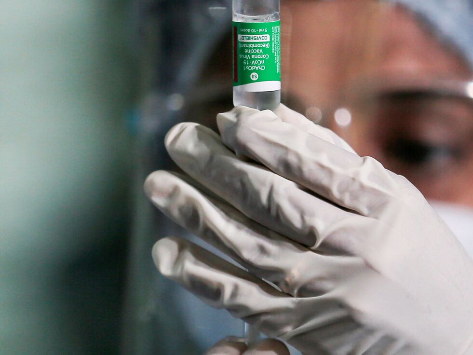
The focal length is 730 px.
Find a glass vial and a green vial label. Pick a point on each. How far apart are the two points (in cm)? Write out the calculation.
Glass vial: pixel (256, 47), depth ≈ 26.8 cm
Green vial label: pixel (257, 55), depth ≈ 26.9 cm
Gap across the image ≈ 0.3 cm
Depth gap = 26.9 − 26.8 = 0.1 cm
Total distance = √(gap across the image² + depth gap²) = √(0.3² + 0.1²) = 0.3 cm
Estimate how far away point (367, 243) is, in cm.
26.7
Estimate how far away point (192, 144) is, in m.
0.28
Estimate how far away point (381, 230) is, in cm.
26.9
